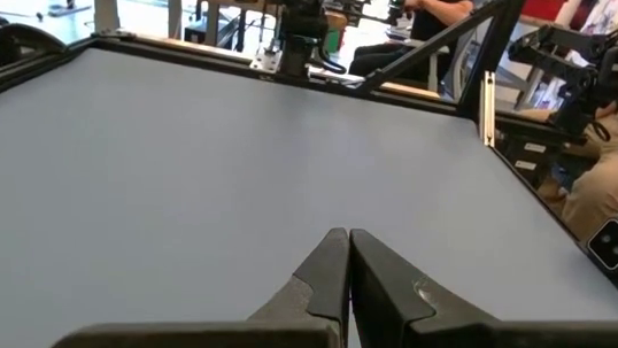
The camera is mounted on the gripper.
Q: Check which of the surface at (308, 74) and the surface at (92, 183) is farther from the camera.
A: the surface at (308, 74)
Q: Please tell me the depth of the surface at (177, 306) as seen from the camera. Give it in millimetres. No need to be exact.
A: approx. 271 millimetres
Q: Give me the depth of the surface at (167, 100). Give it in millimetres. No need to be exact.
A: approx. 558 millimetres
